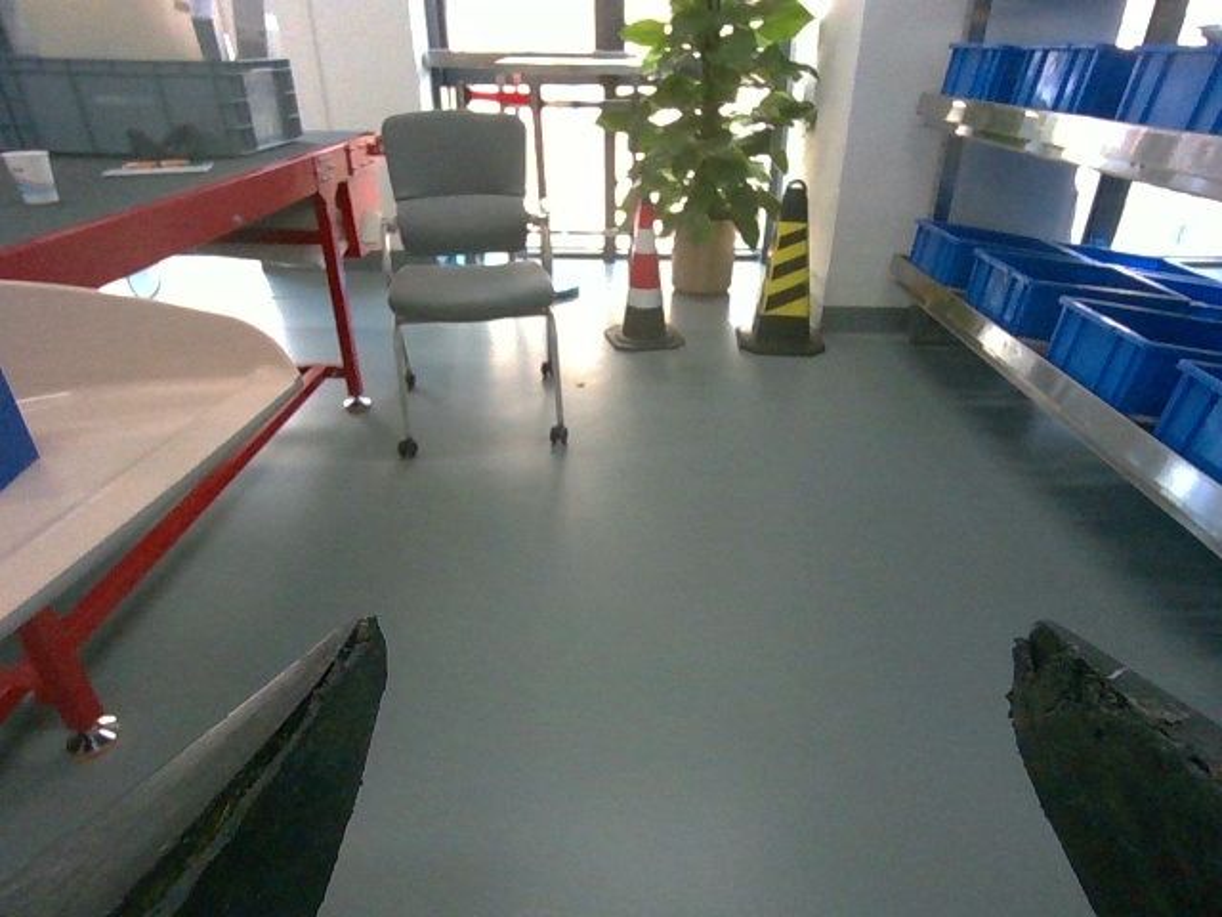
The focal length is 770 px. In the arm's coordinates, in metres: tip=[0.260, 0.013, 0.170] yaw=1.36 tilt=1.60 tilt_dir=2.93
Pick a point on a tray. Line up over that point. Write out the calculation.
Tray: pixel (117, 413)
Where the gripper would land: (671, 906)
Offset right in the picture ≈ -0.221 m
Offset up in the picture ≈ 0.208 m
Picture right, in the arm's axes = (cos(yaw), sin(yaw)) = (cos(1.36), sin(1.36)) = (0.209, 0.978)
Picture up, in the arm's axes = (-sin(yaw), cos(yaw)) = (-0.978, 0.209)
Move = offset right · picture right + offset up · picture up = -0.221 · (0.209, 0.978) + 0.208 · (-0.978, 0.209) = (-0.250, -0.173) m
Target = tip + move = (0.260, 0.013) + (-0.250, -0.173) = (0.010, -0.160) m
Length of the move = √((-0.250)² + (-0.173)²) = 0.304 m
Lined up before moving (within 0.02 m)? 0.304 ≥ 0.02, so no
